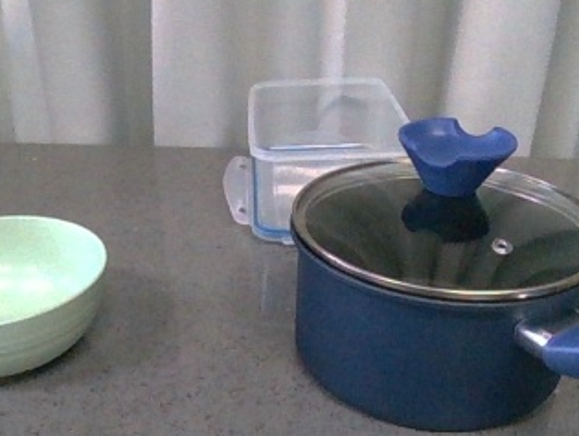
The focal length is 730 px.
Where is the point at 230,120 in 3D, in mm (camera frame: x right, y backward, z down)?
(-62, -783, -100)

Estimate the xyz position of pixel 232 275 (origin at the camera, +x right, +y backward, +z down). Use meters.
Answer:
(-0.042, -0.535, 0.042)

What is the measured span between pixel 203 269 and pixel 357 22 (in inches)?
12.44

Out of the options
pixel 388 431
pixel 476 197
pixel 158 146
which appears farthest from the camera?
pixel 158 146

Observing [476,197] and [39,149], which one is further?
[39,149]

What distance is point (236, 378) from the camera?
421mm

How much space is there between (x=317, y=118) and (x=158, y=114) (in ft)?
0.540

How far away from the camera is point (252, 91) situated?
72.6 centimetres

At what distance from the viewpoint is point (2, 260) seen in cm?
48.1

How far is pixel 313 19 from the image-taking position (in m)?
0.748

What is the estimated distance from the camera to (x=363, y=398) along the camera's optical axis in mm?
390

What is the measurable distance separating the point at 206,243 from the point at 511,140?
0.876ft

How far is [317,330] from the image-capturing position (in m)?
0.403

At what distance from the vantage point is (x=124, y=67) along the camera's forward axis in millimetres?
784

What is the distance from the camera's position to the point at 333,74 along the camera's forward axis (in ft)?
2.476

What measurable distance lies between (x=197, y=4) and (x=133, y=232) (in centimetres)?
25.5

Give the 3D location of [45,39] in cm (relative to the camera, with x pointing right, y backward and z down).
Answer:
(-24.2, -73.7, -17.5)

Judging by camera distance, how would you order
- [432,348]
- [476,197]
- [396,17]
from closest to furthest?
[432,348] < [476,197] < [396,17]

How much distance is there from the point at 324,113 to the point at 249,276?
29.0cm

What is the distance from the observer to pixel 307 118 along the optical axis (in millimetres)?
774

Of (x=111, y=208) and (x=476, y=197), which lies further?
(x=111, y=208)

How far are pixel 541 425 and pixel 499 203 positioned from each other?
0.128 m
